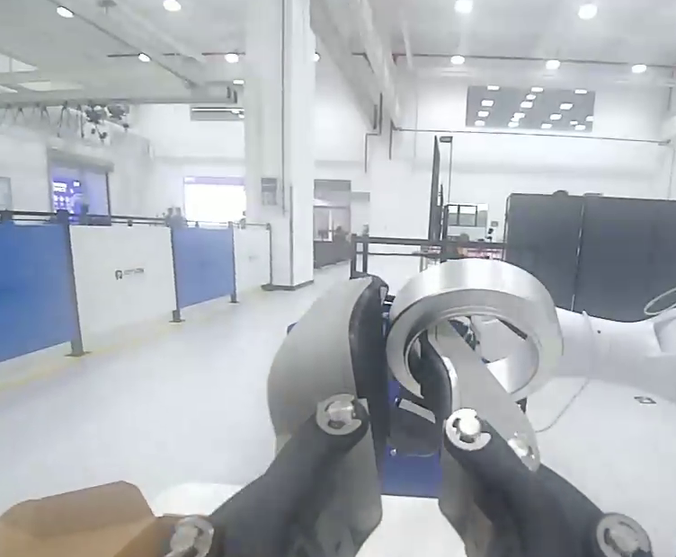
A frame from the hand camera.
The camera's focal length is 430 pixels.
### Length of the straight line joining the spot at (x=319, y=179) and the spot at (x=237, y=470)? I need it in centimeters. Answer in JSON.
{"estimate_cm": 671}

### Compared to the spot at (x=237, y=470), how much farther from the lens is the spot at (x=547, y=22)? I need it in centimeters. Answer in JSON.
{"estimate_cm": 474}

### Which is farther away in this picture, the spot at (x=268, y=57) or the spot at (x=418, y=109)? Answer in JSON.
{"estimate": "spot at (x=418, y=109)"}

### How far away from the viewer does the spot at (x=148, y=155) sit? I need it in centimeters. Answer in JSON.
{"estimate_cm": 746}

### i need the depth for the spot at (x=319, y=179)
I need it in centimeters. Answer in JSON.
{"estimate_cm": 816}

### From this vantage point, how far off is the spot at (x=36, y=181)? I need it in centimeters. Answer in JSON.
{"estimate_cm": 721}

